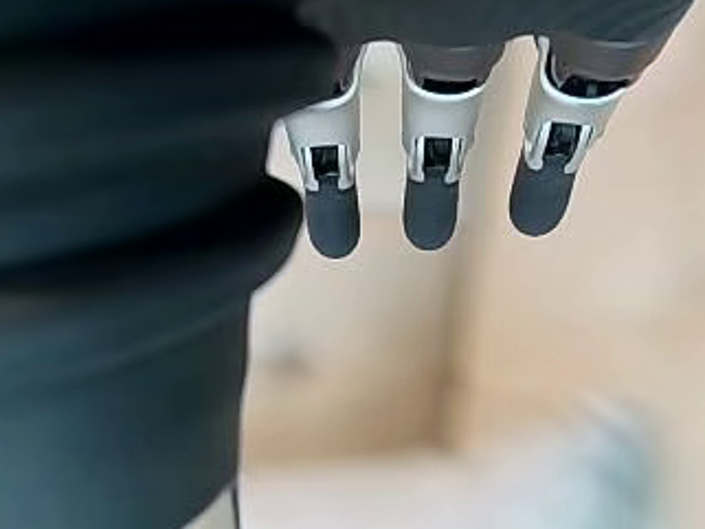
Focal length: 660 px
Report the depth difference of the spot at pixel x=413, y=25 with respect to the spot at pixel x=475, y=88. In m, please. -0.058 meters
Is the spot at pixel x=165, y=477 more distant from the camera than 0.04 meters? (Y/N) Y
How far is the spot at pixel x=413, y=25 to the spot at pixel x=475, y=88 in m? 0.062 meters
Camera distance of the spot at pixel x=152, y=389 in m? 0.062 meters
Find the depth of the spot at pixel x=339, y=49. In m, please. 0.081 meters
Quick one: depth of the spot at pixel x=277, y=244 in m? 0.067 meters
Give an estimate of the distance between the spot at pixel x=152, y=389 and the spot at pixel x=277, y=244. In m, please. 0.018 meters
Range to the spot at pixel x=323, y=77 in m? 0.071 meters
